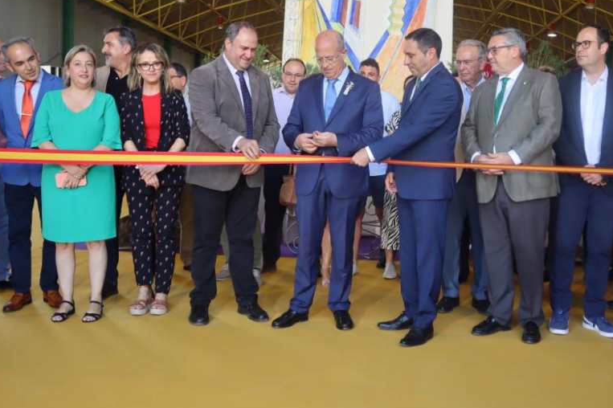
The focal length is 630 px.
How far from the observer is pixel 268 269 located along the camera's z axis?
16.9 ft

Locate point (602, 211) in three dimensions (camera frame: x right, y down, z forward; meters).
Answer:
(1.60, 0.04, 3.28)

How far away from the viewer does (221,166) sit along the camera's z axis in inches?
140

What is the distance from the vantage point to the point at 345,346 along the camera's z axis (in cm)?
319

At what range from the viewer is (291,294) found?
4.40 metres

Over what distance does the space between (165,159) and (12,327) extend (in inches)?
50.0

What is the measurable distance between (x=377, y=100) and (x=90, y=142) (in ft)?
5.29

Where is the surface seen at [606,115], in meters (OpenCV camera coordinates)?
(1.62, -0.48, 3.25)

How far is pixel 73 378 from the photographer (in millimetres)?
2795

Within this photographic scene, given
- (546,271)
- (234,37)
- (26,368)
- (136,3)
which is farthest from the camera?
(136,3)

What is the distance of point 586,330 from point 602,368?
62 centimetres

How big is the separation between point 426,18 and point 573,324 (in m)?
4.15

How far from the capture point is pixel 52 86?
411cm

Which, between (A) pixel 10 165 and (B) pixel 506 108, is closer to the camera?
(B) pixel 506 108

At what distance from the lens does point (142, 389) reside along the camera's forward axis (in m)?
2.67

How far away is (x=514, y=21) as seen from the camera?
936 inches

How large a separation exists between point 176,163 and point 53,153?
0.59 m

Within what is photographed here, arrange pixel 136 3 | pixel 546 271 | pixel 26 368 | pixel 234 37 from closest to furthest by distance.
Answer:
1. pixel 26 368
2. pixel 234 37
3. pixel 546 271
4. pixel 136 3

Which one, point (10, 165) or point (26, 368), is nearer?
point (26, 368)

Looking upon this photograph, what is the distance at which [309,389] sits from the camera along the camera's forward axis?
264 centimetres

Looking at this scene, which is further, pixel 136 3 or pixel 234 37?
pixel 136 3

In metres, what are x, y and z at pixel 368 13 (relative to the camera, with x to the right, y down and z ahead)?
(0.67, -2.06, 6.70)

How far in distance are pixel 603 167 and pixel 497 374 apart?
1.30m
